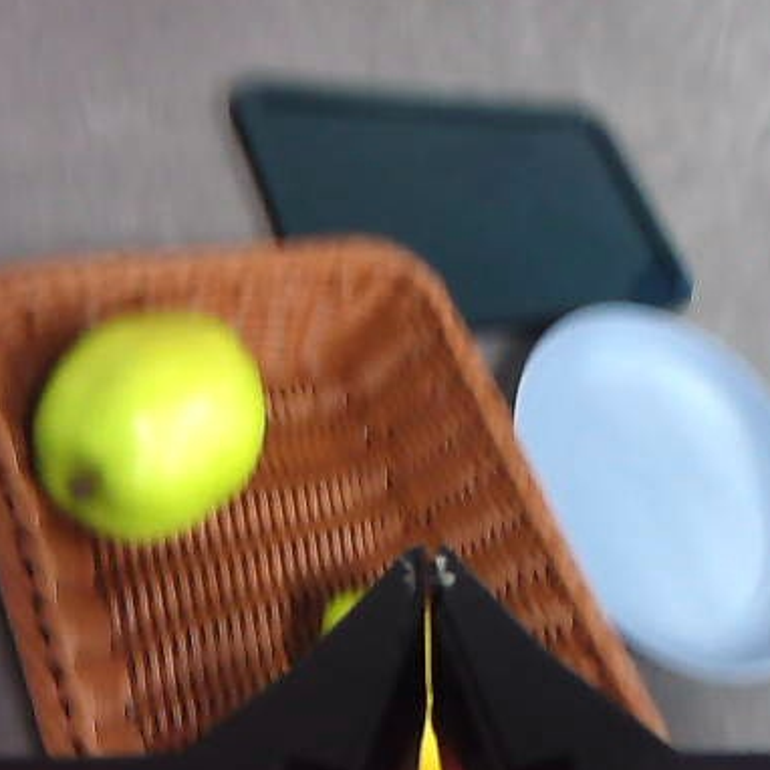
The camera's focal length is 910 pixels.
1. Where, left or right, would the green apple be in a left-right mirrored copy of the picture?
Right.
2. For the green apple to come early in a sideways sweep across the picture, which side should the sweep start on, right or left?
Left.
